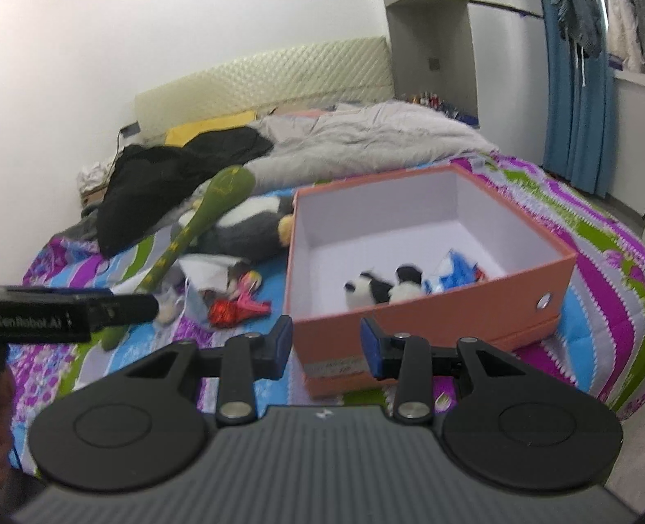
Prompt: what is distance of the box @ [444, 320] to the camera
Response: ~259 mm

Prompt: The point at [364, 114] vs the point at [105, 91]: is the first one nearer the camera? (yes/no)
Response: Yes

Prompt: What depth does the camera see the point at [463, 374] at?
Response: ~74 mm

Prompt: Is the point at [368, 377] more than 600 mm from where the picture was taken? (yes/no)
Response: No

